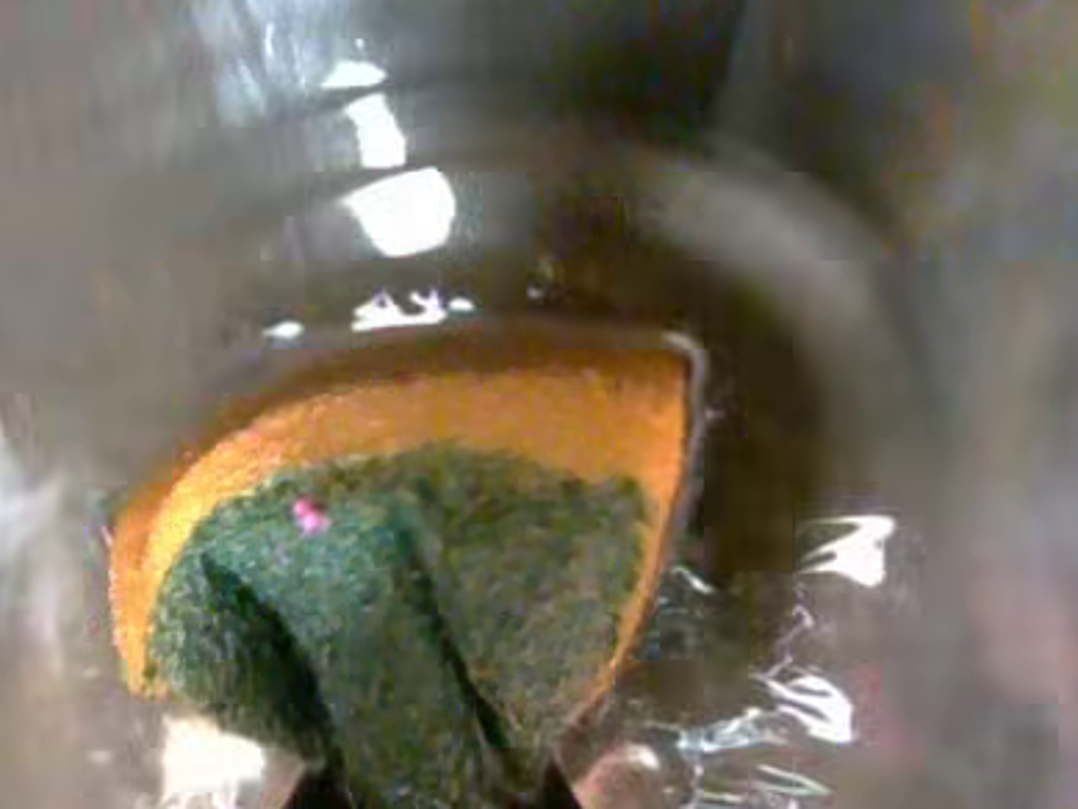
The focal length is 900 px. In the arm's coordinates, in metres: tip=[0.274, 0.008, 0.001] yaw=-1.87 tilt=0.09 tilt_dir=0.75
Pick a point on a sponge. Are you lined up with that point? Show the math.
Sponge: at (414, 572)
Where the gripper would land: (429, 713)
Error right in the picture ≈ 0.000 m
Error up in the picture ≈ 0.029 m
Picture right, in the arm's axes = (cos(yaw), sin(yaw)) = (cos(-1.87), sin(-1.87)) = (-0.295, -0.956)
Picture up, in the arm's axes = (-sin(yaw), cos(yaw)) = (0.956, -0.295)
Move = error right · picture right + error up · picture up = 0.000 · (-0.295, -0.956) + 0.029 · (0.956, -0.295) = (0.028, -0.009) m
Target = tip + move = (0.274, 0.008) + (0.028, -0.009) = (0.302, -0.001) m
Distance to move = √(0.028² + (-0.009)²) = 0.029 m
Lined up (within 0.02 m)? 0.029 ≥ 0.02, so no
